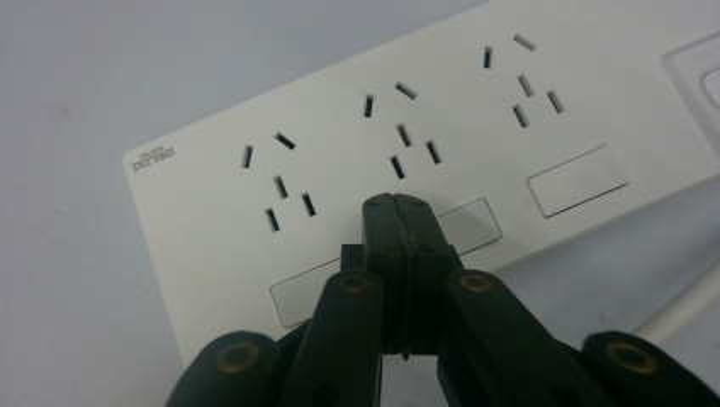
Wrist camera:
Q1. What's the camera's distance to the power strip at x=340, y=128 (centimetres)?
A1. 12.5 centimeters

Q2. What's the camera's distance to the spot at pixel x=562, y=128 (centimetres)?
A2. 12.1 centimeters

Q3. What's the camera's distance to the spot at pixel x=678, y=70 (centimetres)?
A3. 12.0 centimeters

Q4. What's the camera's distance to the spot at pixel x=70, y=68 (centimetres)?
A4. 16.0 centimeters

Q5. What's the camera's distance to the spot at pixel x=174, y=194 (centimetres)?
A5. 12.4 centimeters

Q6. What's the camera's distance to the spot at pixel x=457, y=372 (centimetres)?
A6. 6.8 centimeters

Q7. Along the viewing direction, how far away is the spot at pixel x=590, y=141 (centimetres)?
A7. 12.0 centimeters

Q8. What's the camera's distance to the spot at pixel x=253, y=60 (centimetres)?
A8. 15.7 centimeters

